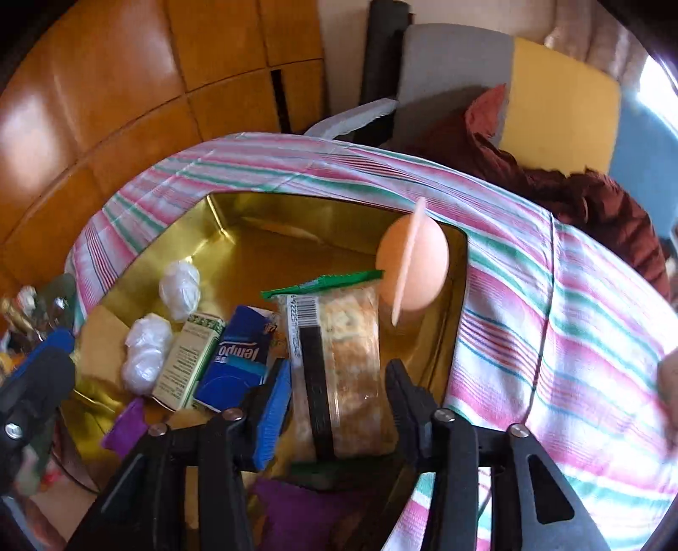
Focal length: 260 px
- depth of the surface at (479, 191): 28.5 cm
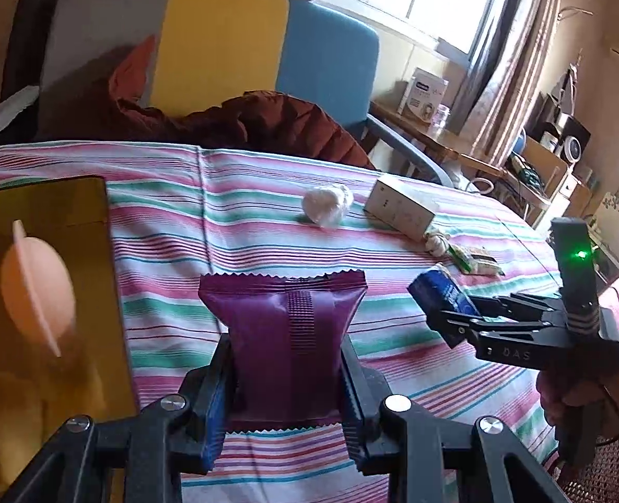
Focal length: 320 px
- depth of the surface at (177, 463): 5.9 cm
